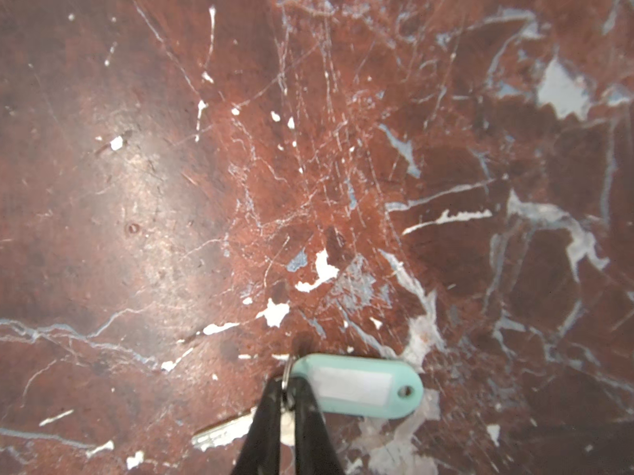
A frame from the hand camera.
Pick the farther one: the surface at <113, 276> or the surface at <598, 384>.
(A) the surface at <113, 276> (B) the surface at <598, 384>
(B) the surface at <598, 384>
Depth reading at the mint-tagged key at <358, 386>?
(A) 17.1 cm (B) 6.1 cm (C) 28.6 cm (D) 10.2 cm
(D) 10.2 cm
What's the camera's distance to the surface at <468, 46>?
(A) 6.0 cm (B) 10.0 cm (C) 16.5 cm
(B) 10.0 cm
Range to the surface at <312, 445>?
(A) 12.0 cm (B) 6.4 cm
(B) 6.4 cm
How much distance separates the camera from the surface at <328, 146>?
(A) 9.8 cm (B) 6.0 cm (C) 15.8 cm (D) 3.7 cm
(A) 9.8 cm
